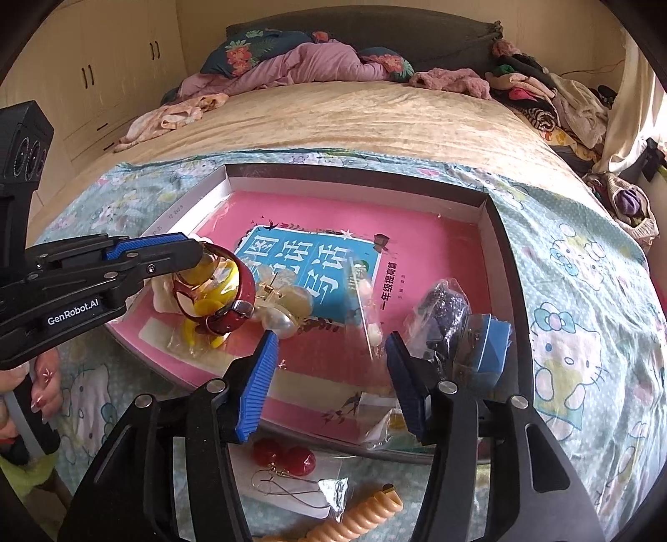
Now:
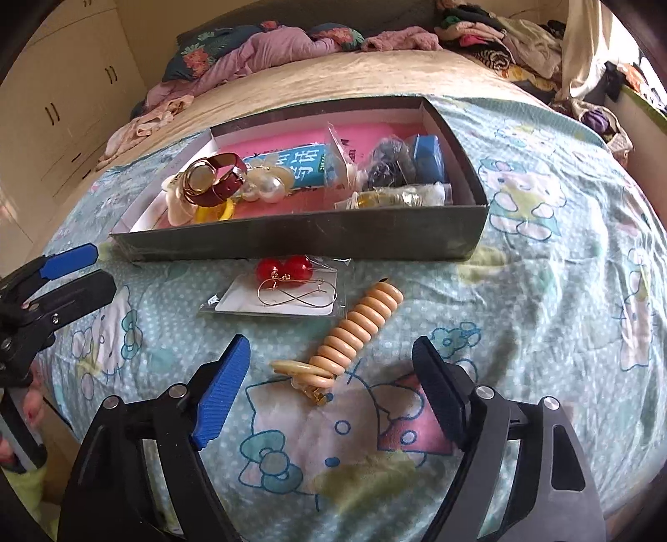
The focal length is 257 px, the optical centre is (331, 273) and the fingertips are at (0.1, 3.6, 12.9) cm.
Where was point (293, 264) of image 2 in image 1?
[294, 459]
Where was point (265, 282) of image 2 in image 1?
[260, 471]
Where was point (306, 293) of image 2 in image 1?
[303, 491]
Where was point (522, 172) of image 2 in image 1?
[571, 330]
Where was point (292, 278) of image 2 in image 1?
[290, 474]
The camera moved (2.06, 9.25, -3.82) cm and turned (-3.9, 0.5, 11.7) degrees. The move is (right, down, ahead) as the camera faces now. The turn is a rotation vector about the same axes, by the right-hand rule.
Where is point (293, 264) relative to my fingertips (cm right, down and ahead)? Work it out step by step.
Same point in image 1: (294, 459)
Lens distortion: too large to triangulate
Depth ≈ 14.6 cm
Right of the camera = (x − centre x) × depth / focal length = (293 − 331) × 14.6 / 257 = -2.2 cm
Down from the camera = (y − centre y) × depth / focal length = (264 − 273) × 14.6 / 257 = -0.5 cm
Offset = (right, down, depth) − fingertips = (-2.2, -0.5, 14.6) − (0.1, 3.6, 12.9) = (-2.3, -4.1, 1.7) cm
Between the fingers? no
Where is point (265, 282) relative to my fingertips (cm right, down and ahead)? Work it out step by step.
Same point in image 1: (260, 471)
Lens distortion: too large to triangulate
Depth ≈ 14.8 cm
Right of the camera = (x − centre x) × depth / focal length = (265 − 331) × 14.8 / 257 = -3.8 cm
Down from the camera = (y − centre y) × depth / focal length = (282 − 273) × 14.8 / 257 = 0.5 cm
Offset = (right, down, depth) − fingertips = (-3.8, 0.5, 14.8) − (0.1, 3.6, 12.9) = (-3.9, -3.1, 1.9) cm
Between the fingers? no
